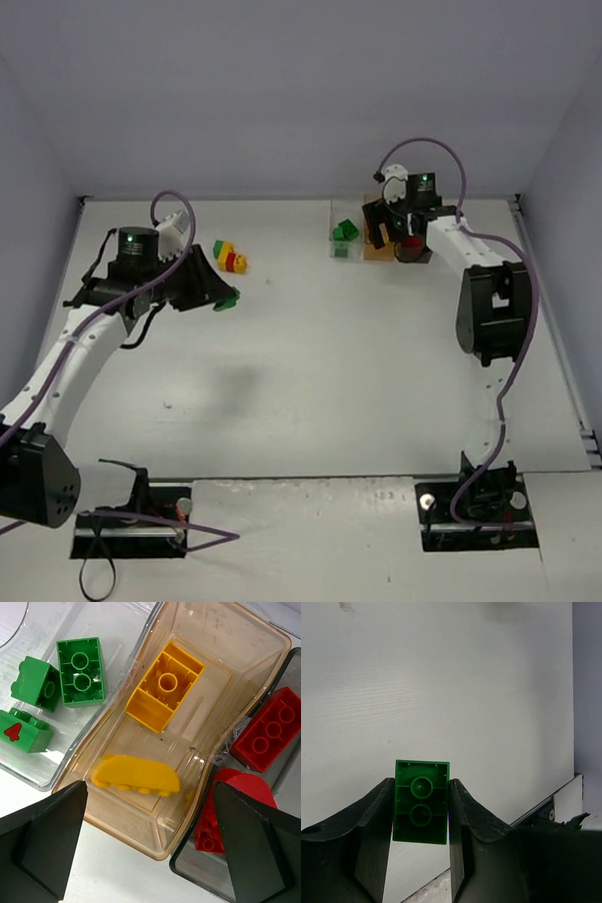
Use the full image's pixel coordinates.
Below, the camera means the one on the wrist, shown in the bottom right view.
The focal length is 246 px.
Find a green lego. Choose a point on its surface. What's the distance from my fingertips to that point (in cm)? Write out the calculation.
Where the fingertips would meet: pixel (419, 784), depth: about 14.9 cm
Green lego: pixel (421, 801), depth: about 13.8 cm
Forward = object depth - fingertip depth = 13.8 - 14.9 = -1.1 cm
Right of the fingertips: about 0.2 cm
Down from the fingertips: about 0.9 cm
Total distance = sqrt(forward^2 + right^2 + down^2) = sqrt((-1.1)^2 + 0.2^2 + 0.9^2) = 1.4 cm
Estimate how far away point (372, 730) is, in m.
0.333
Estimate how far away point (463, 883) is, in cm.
7.6
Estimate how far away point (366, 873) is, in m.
0.082
